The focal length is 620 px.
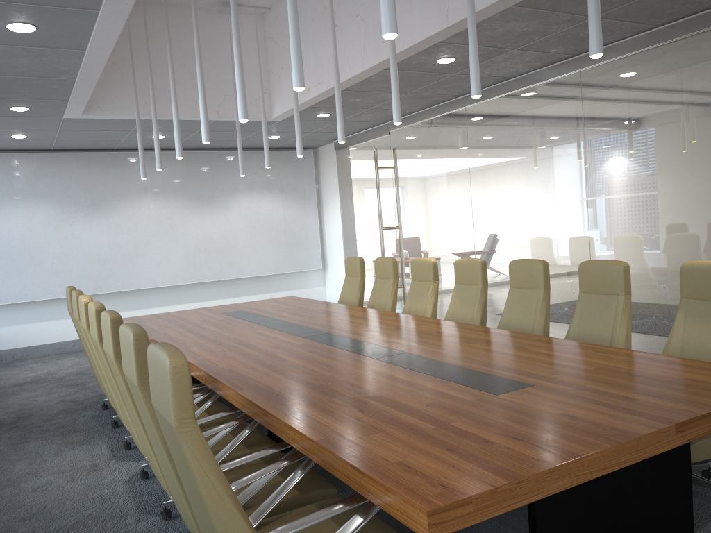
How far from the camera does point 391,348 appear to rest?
179 inches

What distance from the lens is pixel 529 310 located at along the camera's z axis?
5.35 metres

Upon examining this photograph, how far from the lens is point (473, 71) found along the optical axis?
4196 mm

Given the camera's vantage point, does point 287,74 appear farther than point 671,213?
Yes

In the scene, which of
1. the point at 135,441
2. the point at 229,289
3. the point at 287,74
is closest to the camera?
the point at 135,441

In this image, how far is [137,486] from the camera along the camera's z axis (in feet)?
15.1

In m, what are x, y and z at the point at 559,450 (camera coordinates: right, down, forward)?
(0.78, 0.71, 2.36)

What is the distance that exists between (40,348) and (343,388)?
8872mm

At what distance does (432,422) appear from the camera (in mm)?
2800

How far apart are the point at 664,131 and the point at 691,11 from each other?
1093 mm

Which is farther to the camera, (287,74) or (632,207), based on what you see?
(287,74)

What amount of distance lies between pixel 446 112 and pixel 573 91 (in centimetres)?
231

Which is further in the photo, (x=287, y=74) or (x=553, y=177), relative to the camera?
(x=287, y=74)

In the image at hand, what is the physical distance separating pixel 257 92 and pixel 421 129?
2541 millimetres

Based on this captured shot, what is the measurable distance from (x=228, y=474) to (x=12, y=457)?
3056mm

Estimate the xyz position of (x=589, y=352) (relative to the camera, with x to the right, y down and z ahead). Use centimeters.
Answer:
(150, 55, 393)

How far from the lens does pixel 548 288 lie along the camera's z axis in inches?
208

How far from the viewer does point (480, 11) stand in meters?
5.06

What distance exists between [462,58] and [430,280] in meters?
2.40

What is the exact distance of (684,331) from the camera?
13.7 ft

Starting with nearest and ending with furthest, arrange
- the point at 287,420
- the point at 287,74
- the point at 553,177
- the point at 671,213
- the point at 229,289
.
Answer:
the point at 287,420 → the point at 671,213 → the point at 553,177 → the point at 287,74 → the point at 229,289

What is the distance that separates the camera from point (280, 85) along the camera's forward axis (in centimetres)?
872

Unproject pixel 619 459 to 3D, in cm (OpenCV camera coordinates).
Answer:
(102, 75, 238)
